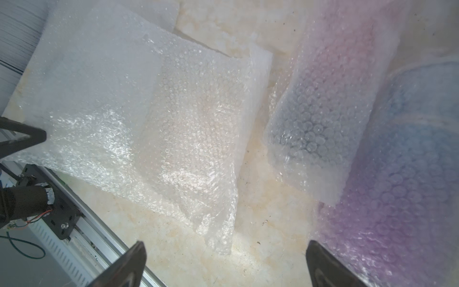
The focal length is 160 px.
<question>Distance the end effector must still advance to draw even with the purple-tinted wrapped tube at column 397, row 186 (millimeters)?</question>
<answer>About 62 mm, forward only.</answer>
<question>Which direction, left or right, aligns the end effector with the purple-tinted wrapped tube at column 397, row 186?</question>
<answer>Hmm, right.</answer>
